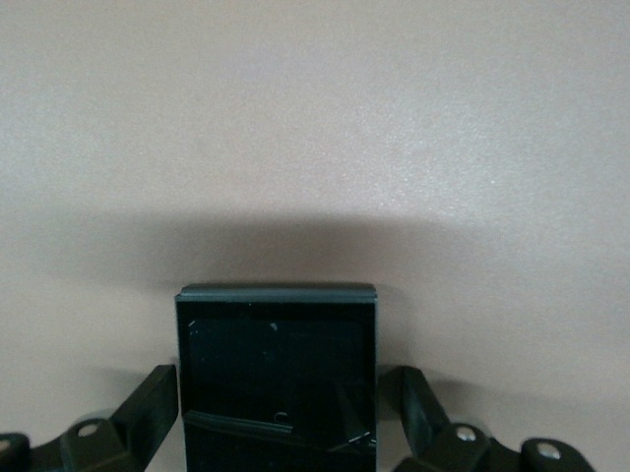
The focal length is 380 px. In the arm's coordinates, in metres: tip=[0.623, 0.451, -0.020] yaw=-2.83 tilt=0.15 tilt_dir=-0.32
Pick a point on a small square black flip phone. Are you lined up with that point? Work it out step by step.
Small square black flip phone: at (277, 379)
Spot straight below the gripper: (292, 376)
Error right in the image ≈ 0.000 m
Error up in the image ≈ 0.010 m
Image right, in the arm's axes = (cos(yaw), sin(yaw)) = (cos(-2.83), sin(-2.83)) = (-0.952, -0.307)
Image up, in the arm's axes = (-sin(yaw), cos(yaw)) = (0.307, -0.952)
Move = error right × image right + error up × image up = 0.000 × (-0.952, -0.307) + 0.010 × (0.307, -0.952) = (0.003, -0.010) m
New position = tip + move = (0.623, 0.451) + (0.003, -0.010) = (0.626, 0.441) m
Distance to move = √(0.003² + (-0.010)²) = 0.010 m
Lined up (within 0.02 m)? 0.010 < 0.02, so yes
